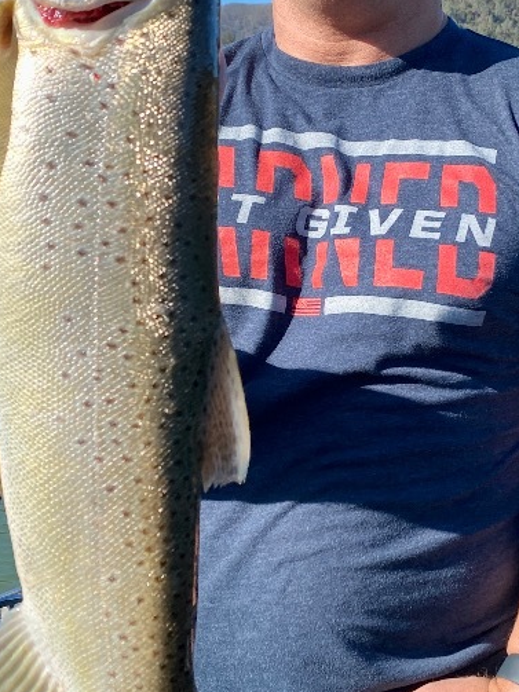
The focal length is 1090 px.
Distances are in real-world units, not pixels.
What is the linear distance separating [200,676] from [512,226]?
2.93 ft

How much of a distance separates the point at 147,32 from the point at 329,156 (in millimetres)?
382

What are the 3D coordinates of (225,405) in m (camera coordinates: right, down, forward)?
(-0.05, 0.09, 1.58)

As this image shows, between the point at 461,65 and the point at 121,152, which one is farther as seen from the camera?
the point at 461,65

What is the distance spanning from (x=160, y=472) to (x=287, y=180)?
0.54 m

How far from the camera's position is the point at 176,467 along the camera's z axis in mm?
1594

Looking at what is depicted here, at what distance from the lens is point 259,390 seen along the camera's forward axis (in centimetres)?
174

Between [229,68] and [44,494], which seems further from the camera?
[229,68]

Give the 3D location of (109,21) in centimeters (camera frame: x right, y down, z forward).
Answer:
(-21, -45, 156)

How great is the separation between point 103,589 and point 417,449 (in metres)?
0.52

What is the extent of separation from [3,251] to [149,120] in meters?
0.27

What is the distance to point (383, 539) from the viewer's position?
1688 millimetres

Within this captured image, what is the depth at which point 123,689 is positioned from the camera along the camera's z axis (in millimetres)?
1598

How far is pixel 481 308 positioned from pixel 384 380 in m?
0.19

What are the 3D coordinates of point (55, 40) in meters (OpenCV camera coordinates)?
(-0.28, -0.42, 1.54)

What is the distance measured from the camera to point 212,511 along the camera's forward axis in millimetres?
1817

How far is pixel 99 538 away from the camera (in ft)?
5.14

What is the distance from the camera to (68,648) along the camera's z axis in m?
1.62

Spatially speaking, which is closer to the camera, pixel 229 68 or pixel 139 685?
pixel 139 685

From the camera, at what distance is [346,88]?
1861 millimetres

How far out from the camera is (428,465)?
1698mm
